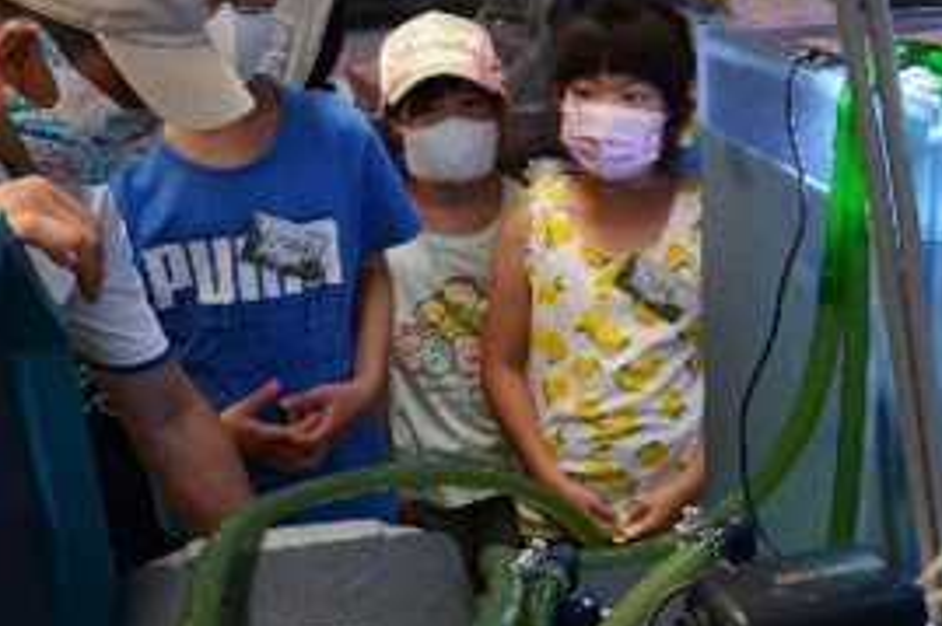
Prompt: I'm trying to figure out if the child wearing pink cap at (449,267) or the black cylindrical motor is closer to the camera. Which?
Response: The black cylindrical motor

